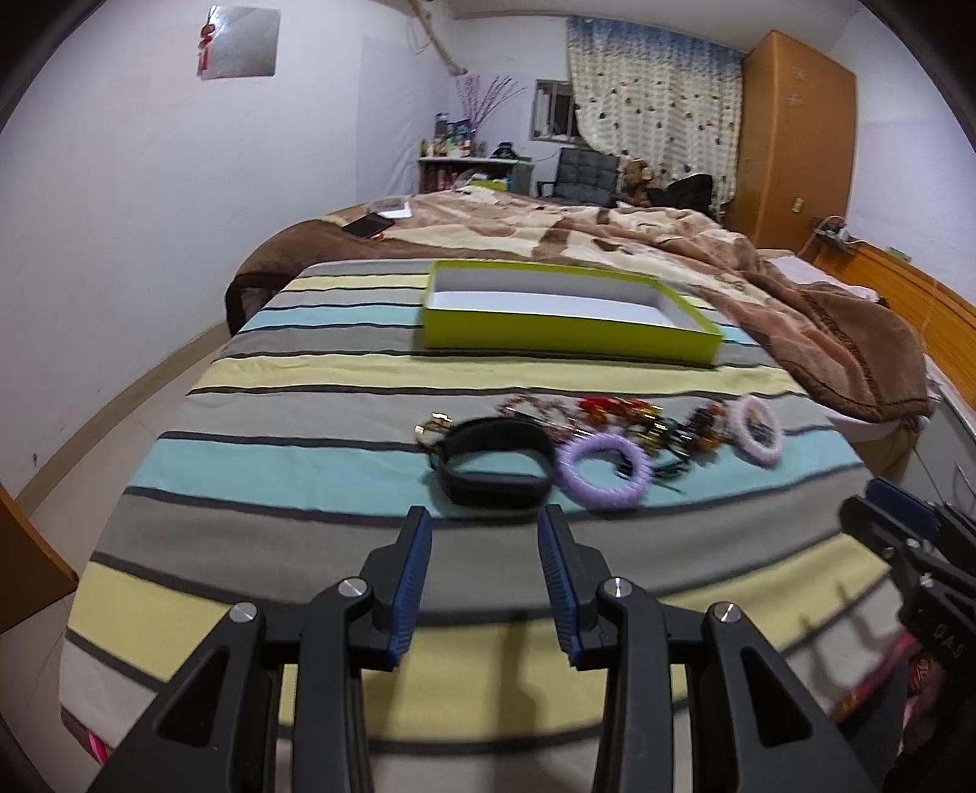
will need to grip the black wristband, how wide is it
6.6 centimeters, roughly.
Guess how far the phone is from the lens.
86.1 centimeters from the camera.
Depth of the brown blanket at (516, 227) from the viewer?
Somewhere near 92.3 centimeters.
